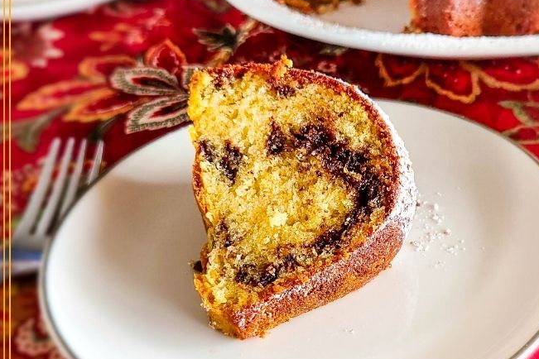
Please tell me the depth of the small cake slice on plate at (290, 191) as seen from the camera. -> 0.448 m
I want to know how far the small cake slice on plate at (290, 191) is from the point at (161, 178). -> 0.058 m
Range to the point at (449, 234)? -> 0.458 m
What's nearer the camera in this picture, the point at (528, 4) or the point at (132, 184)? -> The point at (132, 184)
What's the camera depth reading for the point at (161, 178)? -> 0.470 m
